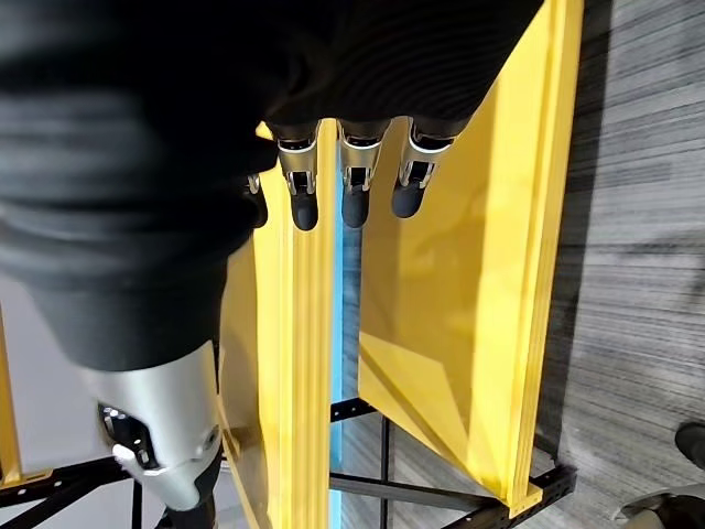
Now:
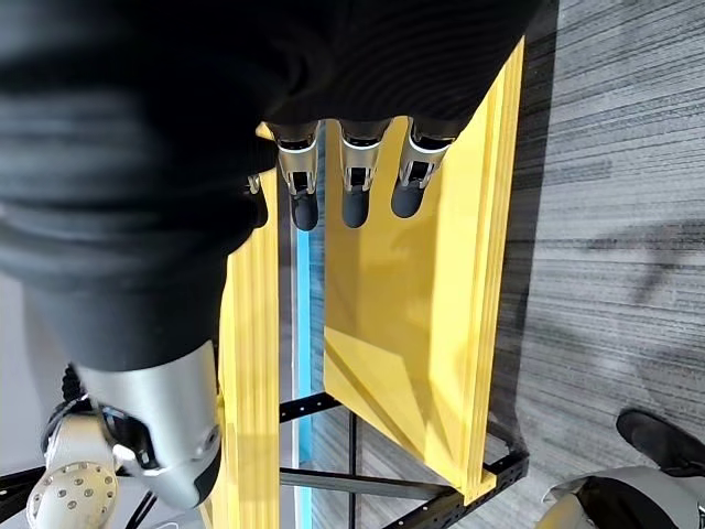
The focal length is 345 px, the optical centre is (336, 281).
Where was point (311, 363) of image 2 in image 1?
[343, 368]
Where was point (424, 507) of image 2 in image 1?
[467, 518]
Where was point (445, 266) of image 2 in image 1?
[492, 270]
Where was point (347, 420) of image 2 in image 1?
[380, 427]
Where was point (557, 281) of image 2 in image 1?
[611, 288]
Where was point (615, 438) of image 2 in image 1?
[673, 453]
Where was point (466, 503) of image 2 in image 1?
[511, 516]
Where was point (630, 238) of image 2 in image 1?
[691, 243]
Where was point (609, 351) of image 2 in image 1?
[667, 361]
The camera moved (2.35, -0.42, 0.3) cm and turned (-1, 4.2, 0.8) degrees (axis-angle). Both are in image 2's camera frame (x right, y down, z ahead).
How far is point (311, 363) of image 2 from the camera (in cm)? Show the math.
Same point in image 1: (343, 368)
Lens distortion: small
Without the rotation = (343, 368) rotated by (1, -4.2, -0.8) degrees = (319, 362)
Shift in x = 319 − 311 = 8 px, too small to triangulate
Estimated depth ≈ 112.2 cm
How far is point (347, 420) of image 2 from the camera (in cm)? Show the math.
Same point in image 1: (380, 427)
Lens distortion: small
Without the rotation = (380, 427) rotated by (1, -4.2, -0.8) degrees = (356, 419)
Shift in x = 356 − 347 = 9 px, too small to triangulate
Estimated depth ≈ 100.1 cm
